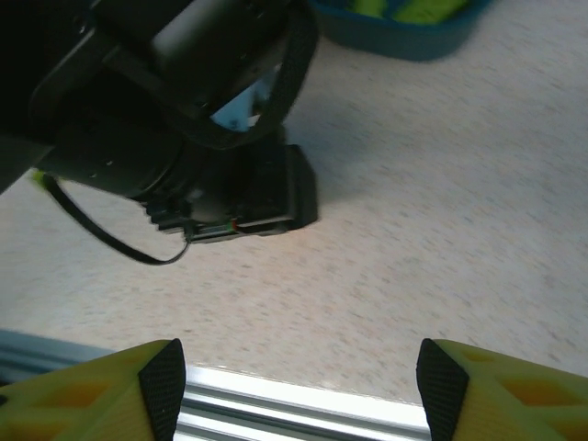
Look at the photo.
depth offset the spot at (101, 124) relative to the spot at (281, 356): -19 centimeters
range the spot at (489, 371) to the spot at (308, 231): 26 centimeters
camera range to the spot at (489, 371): 7 centimeters
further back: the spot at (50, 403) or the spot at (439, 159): The spot at (439, 159)
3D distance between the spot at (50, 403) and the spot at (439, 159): 30 centimeters
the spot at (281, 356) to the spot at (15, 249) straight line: 35 centimeters
